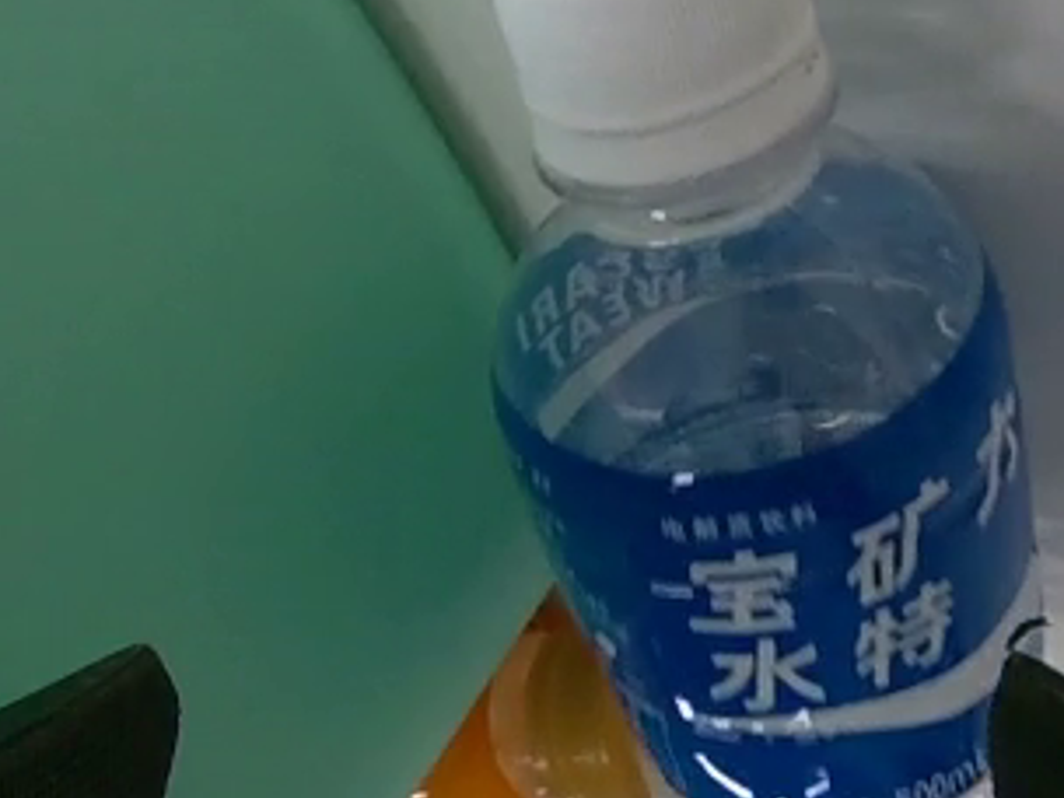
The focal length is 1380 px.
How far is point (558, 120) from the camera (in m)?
0.14
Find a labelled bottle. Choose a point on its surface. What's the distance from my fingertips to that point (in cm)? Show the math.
Where the fingertips would meet: pixel (579, 670), depth ≈ 14.9 cm
Labelled bottle: pixel (757, 393), depth ≈ 14.1 cm
Forward = object depth - fingertip depth = 14.1 - 14.9 = -0.8 cm
Right of the fingertips ≈ 1.9 cm
Down from the fingertips ≈ -2.9 cm
Distance = √(forward² + right² + down²) = √((-0.8)² + 1.9² + (-2.9)²) = 3.6 cm
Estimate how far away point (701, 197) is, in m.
0.14
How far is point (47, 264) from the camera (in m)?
0.16
